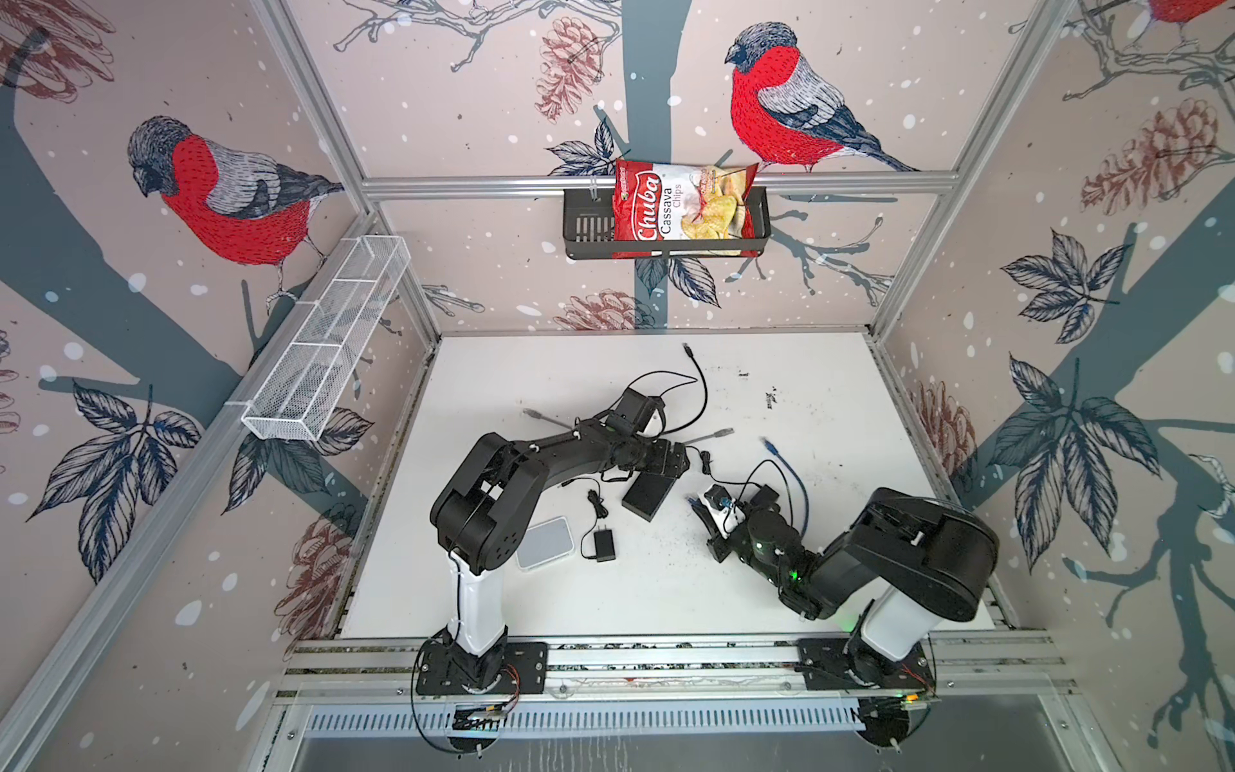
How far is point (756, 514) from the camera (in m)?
0.714
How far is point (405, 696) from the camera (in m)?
0.722
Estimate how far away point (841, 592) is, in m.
0.624
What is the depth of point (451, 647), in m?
0.647
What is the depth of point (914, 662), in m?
0.740
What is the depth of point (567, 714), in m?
0.708
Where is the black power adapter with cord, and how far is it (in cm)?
(604, 542), 85.8 cm
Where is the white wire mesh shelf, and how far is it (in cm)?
(307, 374), 74.5 cm
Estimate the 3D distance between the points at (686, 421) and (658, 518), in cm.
23.8
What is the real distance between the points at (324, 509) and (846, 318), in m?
1.280
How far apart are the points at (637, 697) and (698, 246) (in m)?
0.780
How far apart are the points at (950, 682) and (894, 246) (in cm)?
87.1
